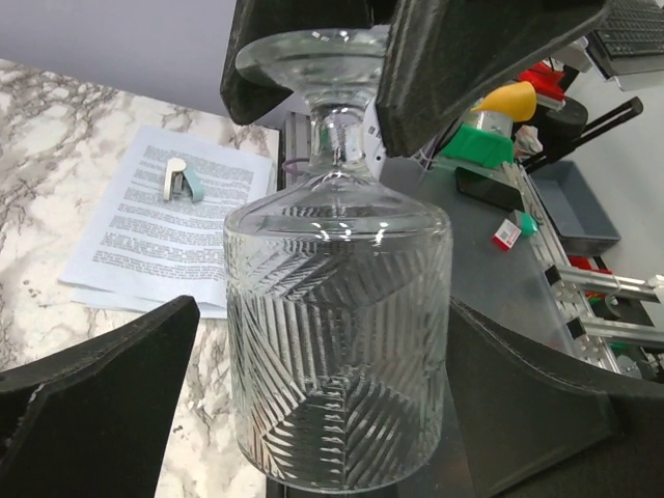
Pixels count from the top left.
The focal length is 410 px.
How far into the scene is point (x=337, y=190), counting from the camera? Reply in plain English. 0.107 m, roughly.
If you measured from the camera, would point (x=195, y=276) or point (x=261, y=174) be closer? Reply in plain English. point (x=195, y=276)
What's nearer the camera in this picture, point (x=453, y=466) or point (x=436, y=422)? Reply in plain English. point (x=436, y=422)
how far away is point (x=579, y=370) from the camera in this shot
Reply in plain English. About 0.081 m.
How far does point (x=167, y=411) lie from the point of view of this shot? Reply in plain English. 0.123 m, roughly.
